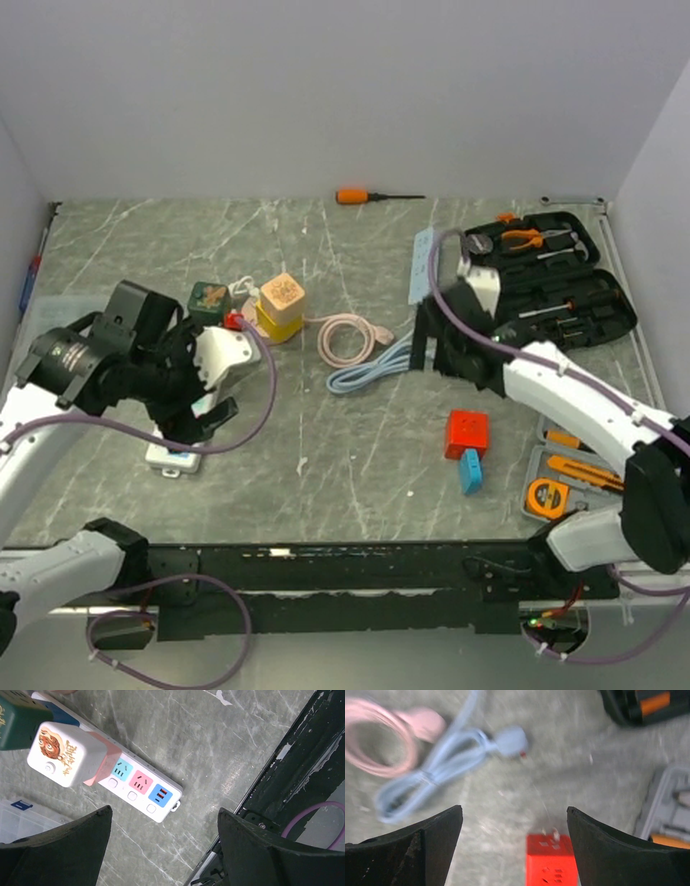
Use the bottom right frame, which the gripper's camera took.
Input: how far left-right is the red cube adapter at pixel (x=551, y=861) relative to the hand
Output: Right: 0.040 m
